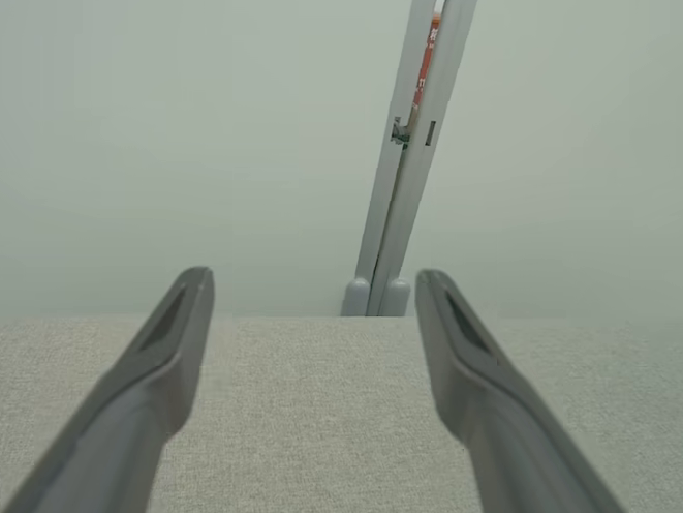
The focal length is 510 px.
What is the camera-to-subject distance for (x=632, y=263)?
935 millimetres

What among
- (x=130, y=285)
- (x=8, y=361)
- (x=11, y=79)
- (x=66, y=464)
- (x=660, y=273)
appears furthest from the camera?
(x=660, y=273)

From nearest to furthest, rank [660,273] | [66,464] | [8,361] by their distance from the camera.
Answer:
1. [66,464]
2. [8,361]
3. [660,273]

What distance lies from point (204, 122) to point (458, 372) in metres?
0.63

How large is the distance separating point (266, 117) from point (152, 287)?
0.31 meters

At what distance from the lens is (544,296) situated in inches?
36.72

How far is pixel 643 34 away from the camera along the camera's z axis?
718mm

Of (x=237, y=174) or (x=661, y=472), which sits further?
(x=237, y=174)

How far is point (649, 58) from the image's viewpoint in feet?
2.42

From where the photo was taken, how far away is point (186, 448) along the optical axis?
1.087 feet

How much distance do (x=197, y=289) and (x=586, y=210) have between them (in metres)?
0.87

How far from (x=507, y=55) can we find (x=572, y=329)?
369 mm

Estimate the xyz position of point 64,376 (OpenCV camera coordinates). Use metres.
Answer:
(-0.215, 0.094, 0.373)

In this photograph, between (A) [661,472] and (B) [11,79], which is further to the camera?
(B) [11,79]

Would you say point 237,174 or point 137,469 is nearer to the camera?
point 137,469

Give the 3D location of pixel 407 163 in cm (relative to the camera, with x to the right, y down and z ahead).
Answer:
(9.5, -13.5, 74.2)

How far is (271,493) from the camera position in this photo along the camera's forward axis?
1.034 ft

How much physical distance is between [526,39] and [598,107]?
0.17 metres

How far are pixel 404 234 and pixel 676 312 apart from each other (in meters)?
0.62

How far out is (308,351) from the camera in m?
0.45

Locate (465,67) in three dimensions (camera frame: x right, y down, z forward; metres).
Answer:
(0.164, -0.252, 0.688)

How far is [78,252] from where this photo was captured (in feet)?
2.28

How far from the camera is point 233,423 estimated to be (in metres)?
0.36
